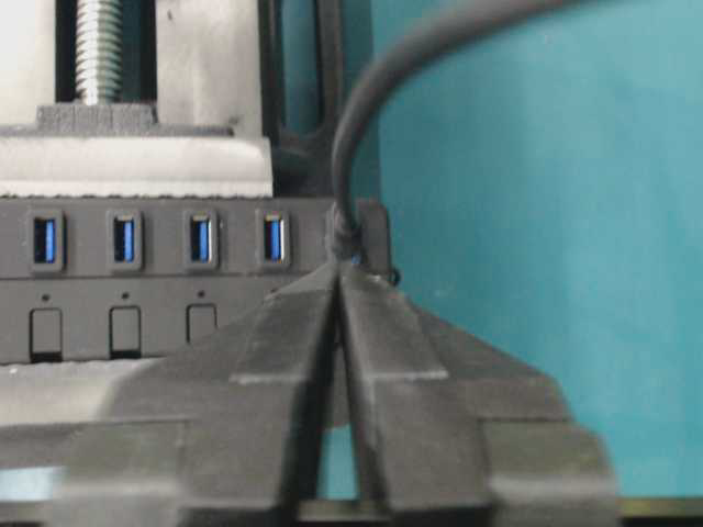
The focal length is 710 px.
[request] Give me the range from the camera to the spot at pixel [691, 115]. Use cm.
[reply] Roughly 30.3 cm
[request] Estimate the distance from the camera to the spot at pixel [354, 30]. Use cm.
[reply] Roughly 27.8 cm
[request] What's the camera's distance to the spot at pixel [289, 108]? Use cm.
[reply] Roughly 27.0 cm
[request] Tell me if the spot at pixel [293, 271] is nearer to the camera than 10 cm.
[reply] No
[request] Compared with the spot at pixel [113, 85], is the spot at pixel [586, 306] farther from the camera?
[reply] Yes
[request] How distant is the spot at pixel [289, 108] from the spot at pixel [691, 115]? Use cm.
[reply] Roughly 17.1 cm
